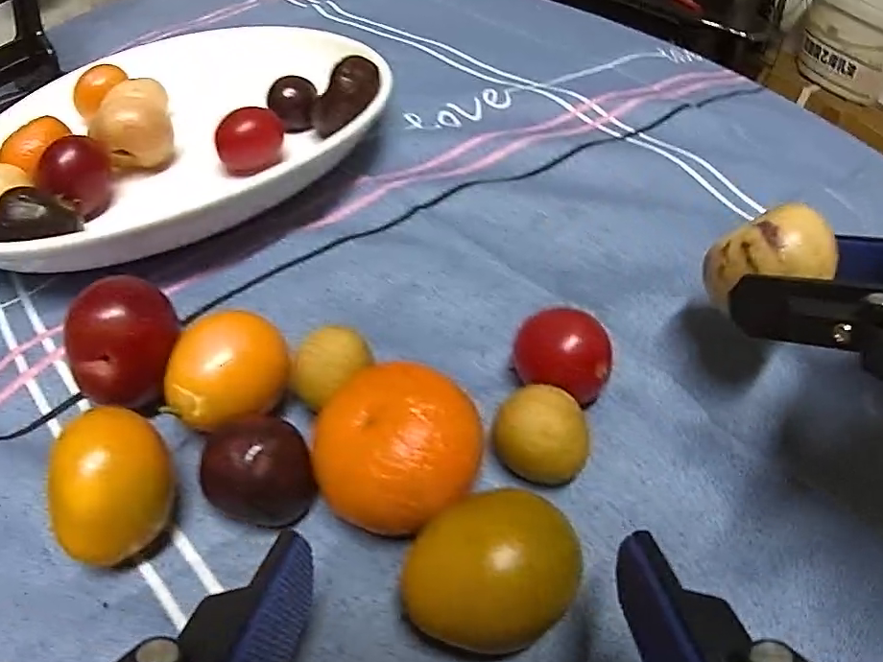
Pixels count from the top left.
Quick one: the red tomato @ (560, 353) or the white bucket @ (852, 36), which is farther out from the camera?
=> I think the white bucket.
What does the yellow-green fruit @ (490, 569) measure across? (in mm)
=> Approximately 41 mm.
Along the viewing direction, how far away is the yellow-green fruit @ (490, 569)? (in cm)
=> I'd estimate 11.8 cm.
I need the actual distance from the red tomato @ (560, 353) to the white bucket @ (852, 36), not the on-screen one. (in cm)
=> Roughly 133.5 cm in a straight line.
